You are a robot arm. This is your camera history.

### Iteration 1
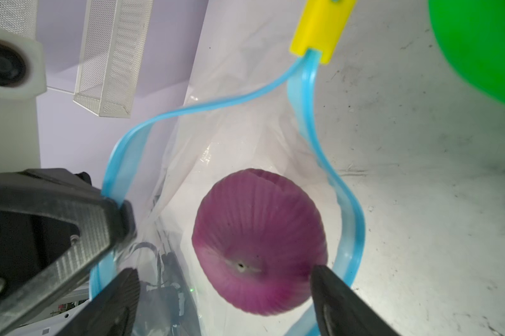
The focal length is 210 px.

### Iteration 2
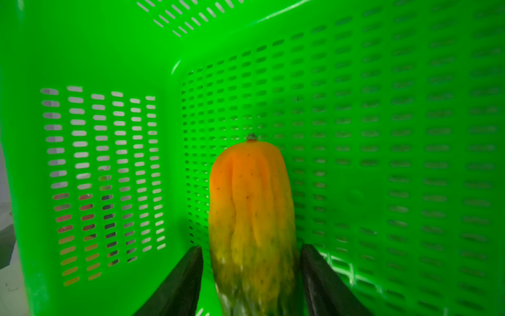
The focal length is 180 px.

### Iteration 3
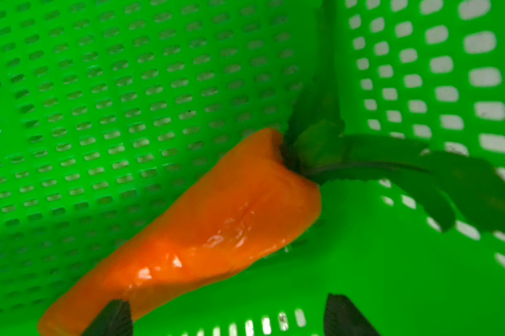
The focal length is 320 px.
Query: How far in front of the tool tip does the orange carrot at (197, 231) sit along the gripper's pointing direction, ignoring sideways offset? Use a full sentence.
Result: The approach depth from the fingertips to the orange carrot at (197, 231) is about 2.8 centimeters.
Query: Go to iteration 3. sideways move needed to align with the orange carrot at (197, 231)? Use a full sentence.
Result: The lateral offset of the orange carrot at (197, 231) from the gripper fingertips is 0.8 centimeters left.
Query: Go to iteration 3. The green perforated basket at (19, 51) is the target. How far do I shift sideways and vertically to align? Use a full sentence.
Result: The in-plane displacement between the gripper axis and the green perforated basket at (19, 51) amounts to 9.1 centimeters left and 5.1 centimeters up.
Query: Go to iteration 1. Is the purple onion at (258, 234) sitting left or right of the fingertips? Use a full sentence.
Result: For alignment with the purple onion at (258, 234), the direction of travel is right.
